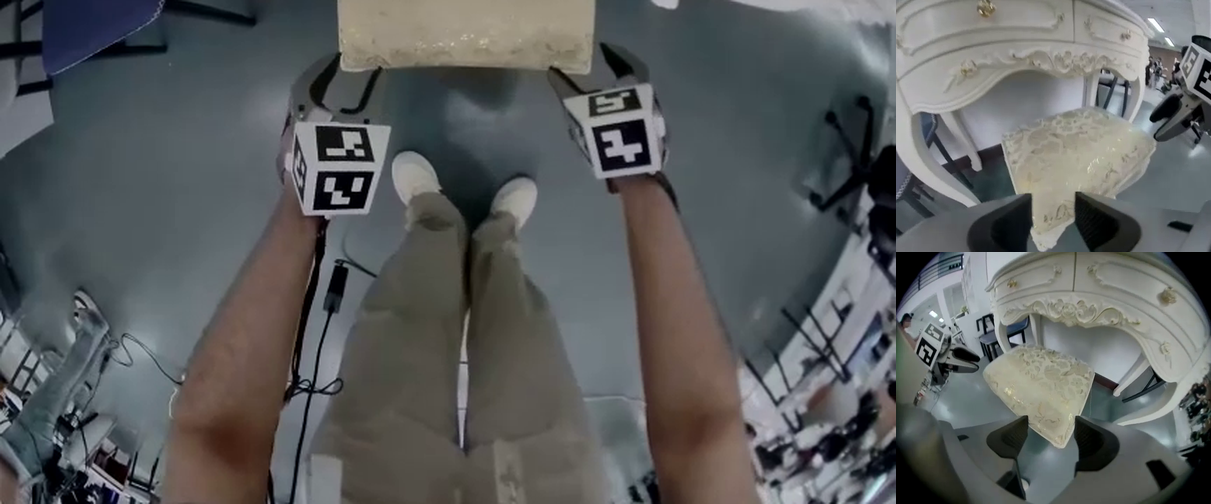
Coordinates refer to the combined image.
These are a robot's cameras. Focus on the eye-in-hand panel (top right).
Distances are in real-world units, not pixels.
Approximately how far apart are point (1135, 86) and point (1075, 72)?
16.29 inches

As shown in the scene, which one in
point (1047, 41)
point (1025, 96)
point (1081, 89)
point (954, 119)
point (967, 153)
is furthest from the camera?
point (1081, 89)

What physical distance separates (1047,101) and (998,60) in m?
0.584

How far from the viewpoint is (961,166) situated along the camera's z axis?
22.94 inches

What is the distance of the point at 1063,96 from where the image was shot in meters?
0.813

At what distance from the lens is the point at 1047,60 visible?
246mm

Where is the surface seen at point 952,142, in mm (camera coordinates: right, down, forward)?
(-580, 74, 510)

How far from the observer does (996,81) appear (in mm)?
208

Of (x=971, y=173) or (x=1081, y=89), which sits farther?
(x=1081, y=89)

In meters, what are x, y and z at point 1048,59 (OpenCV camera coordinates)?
(-0.011, -0.154, 0.245)

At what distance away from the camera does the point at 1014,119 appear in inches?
27.60

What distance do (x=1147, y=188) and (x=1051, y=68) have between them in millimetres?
784

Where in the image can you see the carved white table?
(985, 33)

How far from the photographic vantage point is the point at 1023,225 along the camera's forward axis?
67 millimetres

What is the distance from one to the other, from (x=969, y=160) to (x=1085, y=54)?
0.817 m

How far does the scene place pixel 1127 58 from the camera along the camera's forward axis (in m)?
0.348

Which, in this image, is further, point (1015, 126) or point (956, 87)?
point (1015, 126)

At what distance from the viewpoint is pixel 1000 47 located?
0.182 m
